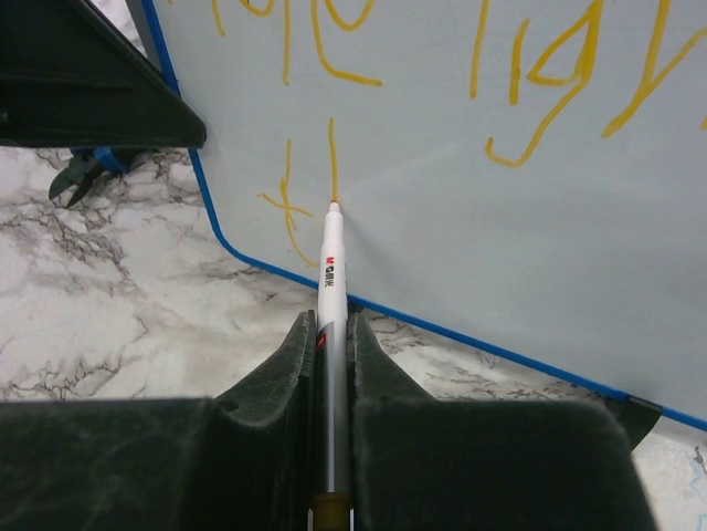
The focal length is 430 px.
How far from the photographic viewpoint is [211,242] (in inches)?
11.47

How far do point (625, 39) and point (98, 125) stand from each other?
0.611 ft

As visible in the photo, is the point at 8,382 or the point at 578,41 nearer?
the point at 578,41

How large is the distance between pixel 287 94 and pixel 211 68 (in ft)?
0.13

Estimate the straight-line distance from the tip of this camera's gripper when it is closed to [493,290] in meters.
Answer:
0.08

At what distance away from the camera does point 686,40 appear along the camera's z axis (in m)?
0.11

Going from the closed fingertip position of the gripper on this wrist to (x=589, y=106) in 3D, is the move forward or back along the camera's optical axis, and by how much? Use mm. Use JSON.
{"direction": "back", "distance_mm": 25}

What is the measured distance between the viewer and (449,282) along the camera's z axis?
196 millimetres

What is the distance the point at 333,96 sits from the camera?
16.3cm

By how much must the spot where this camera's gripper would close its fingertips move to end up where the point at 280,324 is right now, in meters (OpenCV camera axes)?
(-0.040, 0.014, 0.108)

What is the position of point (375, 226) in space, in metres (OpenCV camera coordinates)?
(0.008, -0.019, 0.197)

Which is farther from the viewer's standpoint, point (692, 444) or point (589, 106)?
point (692, 444)

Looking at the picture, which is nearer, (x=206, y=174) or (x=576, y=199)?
(x=576, y=199)

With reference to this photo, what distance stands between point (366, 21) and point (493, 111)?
5.1cm

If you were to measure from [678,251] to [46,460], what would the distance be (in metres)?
0.17

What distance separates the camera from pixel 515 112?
135 millimetres

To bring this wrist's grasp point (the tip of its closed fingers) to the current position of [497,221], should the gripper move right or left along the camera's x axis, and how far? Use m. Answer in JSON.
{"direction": "right", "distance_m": 0.059}

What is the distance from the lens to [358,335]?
0.12 meters

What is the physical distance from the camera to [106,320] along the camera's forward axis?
282mm

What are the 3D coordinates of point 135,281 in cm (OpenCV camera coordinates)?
(-14.9, 0.9, 29.0)

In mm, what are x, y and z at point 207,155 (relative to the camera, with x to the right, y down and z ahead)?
(-76, -57, 219)

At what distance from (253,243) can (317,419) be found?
163 millimetres

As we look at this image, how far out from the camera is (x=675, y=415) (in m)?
0.18

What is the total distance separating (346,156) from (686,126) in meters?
0.11

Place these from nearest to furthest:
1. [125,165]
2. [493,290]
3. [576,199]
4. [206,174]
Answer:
1. [576,199]
2. [493,290]
3. [206,174]
4. [125,165]

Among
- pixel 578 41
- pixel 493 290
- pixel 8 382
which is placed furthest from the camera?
pixel 8 382

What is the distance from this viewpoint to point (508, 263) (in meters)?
0.17
